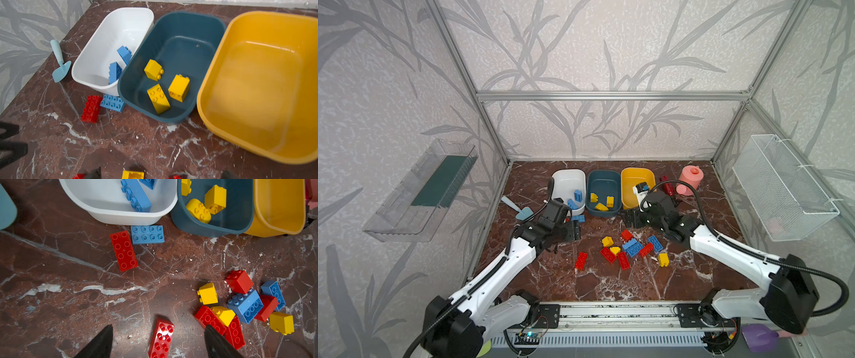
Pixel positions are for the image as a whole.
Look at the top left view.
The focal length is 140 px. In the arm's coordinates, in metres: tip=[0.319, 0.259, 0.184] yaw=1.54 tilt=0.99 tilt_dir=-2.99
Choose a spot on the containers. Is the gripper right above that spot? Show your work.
Containers: at (179, 46)
Spot straight below the gripper: (183, 176)
Offset right in the image ≈ 0.019 m, after correcting for the viewing angle (in raw pixels, the point is left of the landing spot)
Offset up in the image ≈ 0.286 m
Image right, in the arm's axes = (cos(yaw), sin(yaw)) = (cos(1.54), sin(1.54)) = (0.031, 1.000)
Image up, in the arm's axes = (-sin(yaw), cos(yaw)) = (-1.000, 0.031)
Move = offset right × image right + offset up × image up = 0.019 × (0.031, 1.000) + 0.286 × (-1.000, 0.031) = (-0.285, 0.028) m
Target = tip + move = (0.319, 0.259) + (-0.285, 0.028) = (0.034, 0.287) m
Length of the move = √((-0.285)² + 0.028²) = 0.286 m
Lined up (within 0.02 m)? 0.286 ≥ 0.02, so no
